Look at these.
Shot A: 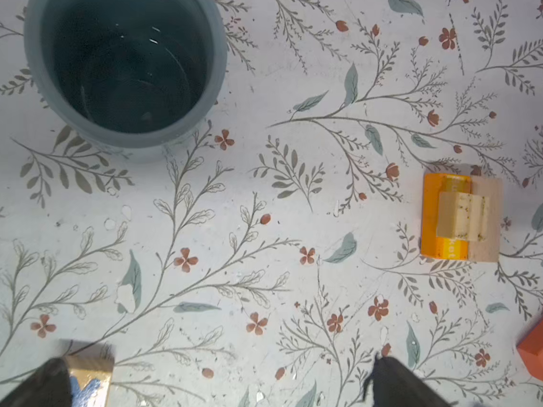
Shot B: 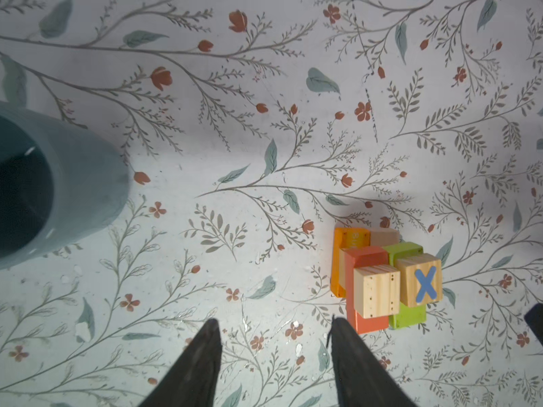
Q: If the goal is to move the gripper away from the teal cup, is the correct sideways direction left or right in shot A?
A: Right
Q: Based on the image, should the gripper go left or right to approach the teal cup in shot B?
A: Left
